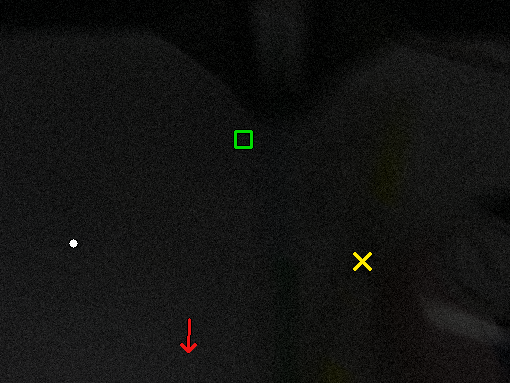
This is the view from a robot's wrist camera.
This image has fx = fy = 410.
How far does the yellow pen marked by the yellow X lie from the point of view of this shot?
It's 11.9cm away.
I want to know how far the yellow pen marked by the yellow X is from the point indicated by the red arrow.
Just about 5.4cm.
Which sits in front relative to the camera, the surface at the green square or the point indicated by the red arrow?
The point indicated by the red arrow is nearer the lens.
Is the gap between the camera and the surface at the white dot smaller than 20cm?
Yes.
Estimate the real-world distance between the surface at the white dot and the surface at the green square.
They're about 6.2cm apart.
